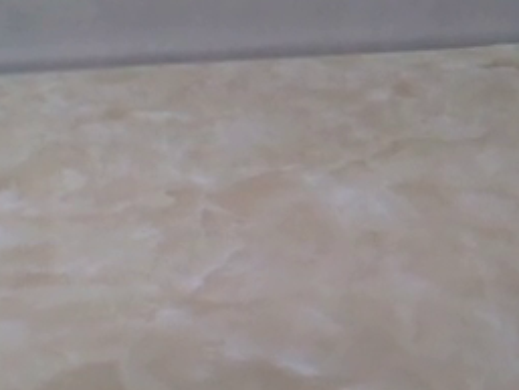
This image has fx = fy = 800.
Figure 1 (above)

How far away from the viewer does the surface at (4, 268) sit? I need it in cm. 31.0cm.
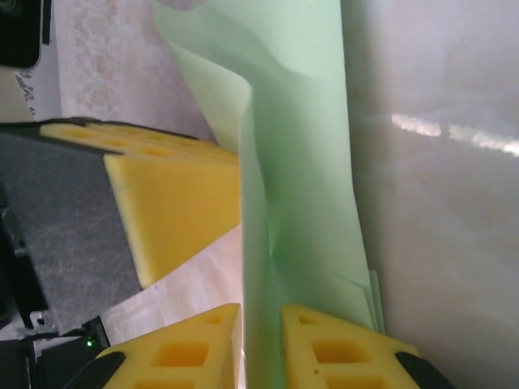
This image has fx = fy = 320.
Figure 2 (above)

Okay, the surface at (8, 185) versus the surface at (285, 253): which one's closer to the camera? The surface at (8, 185).
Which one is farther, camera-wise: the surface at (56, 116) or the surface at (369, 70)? The surface at (56, 116).
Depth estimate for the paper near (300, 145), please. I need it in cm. 8.4cm.
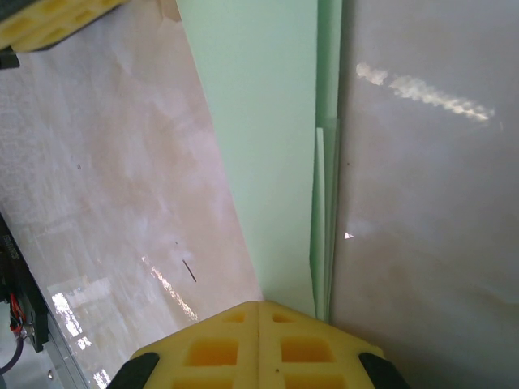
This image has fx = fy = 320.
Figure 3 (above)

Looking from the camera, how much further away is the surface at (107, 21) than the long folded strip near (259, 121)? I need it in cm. 4.7cm.
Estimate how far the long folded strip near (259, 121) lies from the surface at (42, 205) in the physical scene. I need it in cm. 23.1cm.
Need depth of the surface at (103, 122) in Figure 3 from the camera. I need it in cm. 14.4cm.
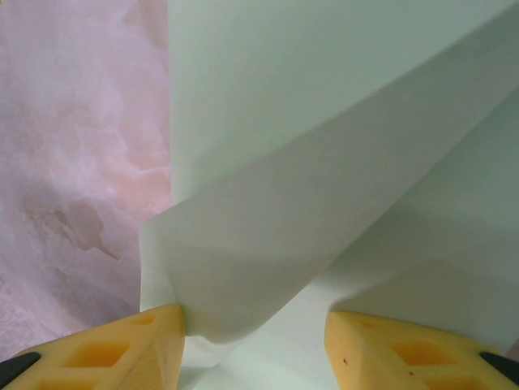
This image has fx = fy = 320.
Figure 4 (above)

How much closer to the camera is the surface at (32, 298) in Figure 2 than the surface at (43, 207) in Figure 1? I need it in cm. 25.3cm.
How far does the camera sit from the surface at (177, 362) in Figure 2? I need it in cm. 7.2cm.
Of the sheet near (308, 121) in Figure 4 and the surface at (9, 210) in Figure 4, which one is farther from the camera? The surface at (9, 210) in Figure 4.
